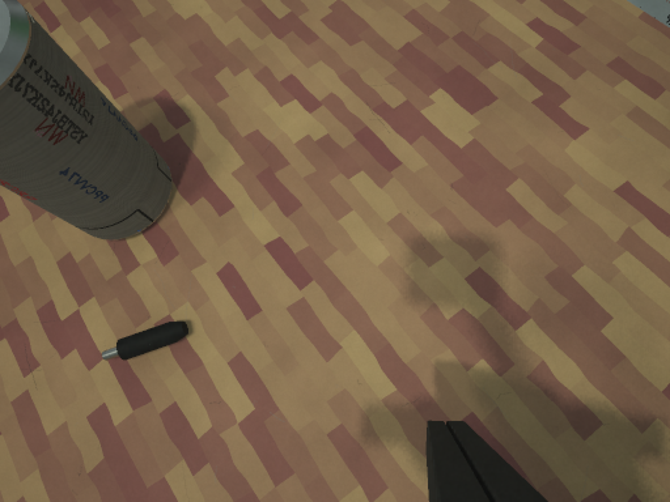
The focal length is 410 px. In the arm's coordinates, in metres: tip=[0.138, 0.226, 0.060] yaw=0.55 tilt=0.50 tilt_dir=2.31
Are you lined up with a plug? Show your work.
Plug: pixel (147, 340)
Where the gripper would land: (419, 418)
Error right in the image ≈ -0.143 m
Error up in the image ≈ 0.037 m
Image right, in the arm's axes = (cos(yaw), sin(yaw)) = (cos(0.55), sin(0.55)) = (0.853, 0.523)
Image up, in the arm's axes = (-sin(yaw), cos(yaw)) = (-0.523, 0.853)
Move = error right × image right + error up × image up = -0.143 × (0.853, 0.523) + 0.037 × (-0.523, 0.853) = (-0.141, -0.043) m
Goal = tip + move = (0.138, 0.226) + (-0.141, -0.043) = (-0.003, 0.183) m
Length of the move = √((-0.141)² + (-0.043)²) = 0.147 m
Lined up (within 0.02 m)? 0.147 ≥ 0.02, so no
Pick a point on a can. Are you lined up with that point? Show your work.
Can: pixel (71, 139)
Where the gripper would land: (419, 418)
Error right in the image ≈ -0.151 m
Error up in the image ≈ 0.116 m
Image right, in the arm's axes = (cos(yaw), sin(yaw)) = (cos(0.55), sin(0.55)) = (0.853, 0.523)
Image up, in the arm's axes = (-sin(yaw), cos(yaw)) = (-0.523, 0.853)
Move = error right × image right + error up × image up = -0.151 × (0.853, 0.523) + 0.116 × (-0.523, 0.853) = (-0.189, 0.020) m
Goal = tip + move = (0.138, 0.226) + (-0.189, 0.020) = (-0.051, 0.246) m
Length of the move = √((-0.189)² + 0.020²) = 0.190 m
Lined up (within 0.02 m)? 0.190 ≥ 0.02, so no
